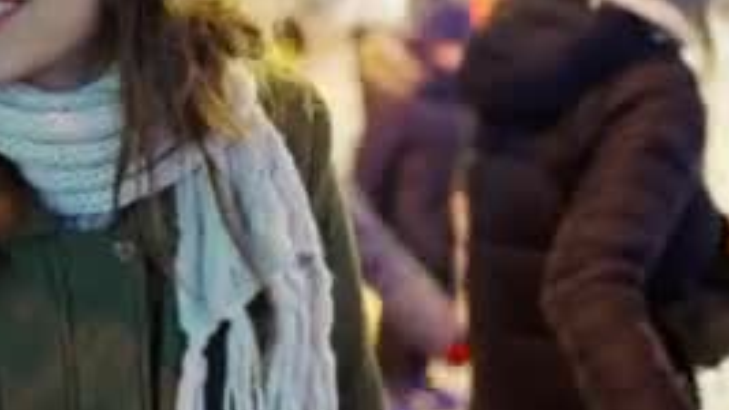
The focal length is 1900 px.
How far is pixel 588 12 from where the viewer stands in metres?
2.15

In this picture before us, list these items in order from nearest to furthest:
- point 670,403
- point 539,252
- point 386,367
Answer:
point 670,403 < point 539,252 < point 386,367

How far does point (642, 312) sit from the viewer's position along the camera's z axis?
1878 millimetres

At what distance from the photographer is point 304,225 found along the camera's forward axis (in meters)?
1.31

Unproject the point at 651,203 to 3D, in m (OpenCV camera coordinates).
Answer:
(0.29, 0.00, 1.96)

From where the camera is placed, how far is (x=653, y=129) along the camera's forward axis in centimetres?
202

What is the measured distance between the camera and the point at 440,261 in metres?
5.51

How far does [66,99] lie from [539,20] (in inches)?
40.1

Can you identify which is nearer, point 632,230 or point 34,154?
point 34,154

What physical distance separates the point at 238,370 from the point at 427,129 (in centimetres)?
432

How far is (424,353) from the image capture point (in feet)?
15.7

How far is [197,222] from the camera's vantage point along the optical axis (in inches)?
49.7

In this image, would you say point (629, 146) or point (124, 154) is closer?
point (124, 154)

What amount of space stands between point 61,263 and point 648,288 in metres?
0.97

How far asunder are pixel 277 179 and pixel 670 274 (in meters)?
0.87

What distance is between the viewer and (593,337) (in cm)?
185

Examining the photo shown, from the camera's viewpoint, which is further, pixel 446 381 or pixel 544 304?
pixel 446 381

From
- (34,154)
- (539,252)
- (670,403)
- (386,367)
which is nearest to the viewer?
(34,154)

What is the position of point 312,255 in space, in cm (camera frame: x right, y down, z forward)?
(-4, 4, 132)

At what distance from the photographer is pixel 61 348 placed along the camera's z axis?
3.98 ft

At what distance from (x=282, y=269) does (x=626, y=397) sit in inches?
24.3

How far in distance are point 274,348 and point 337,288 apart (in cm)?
13

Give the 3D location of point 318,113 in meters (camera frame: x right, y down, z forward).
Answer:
(-0.03, -0.07, 1.40)
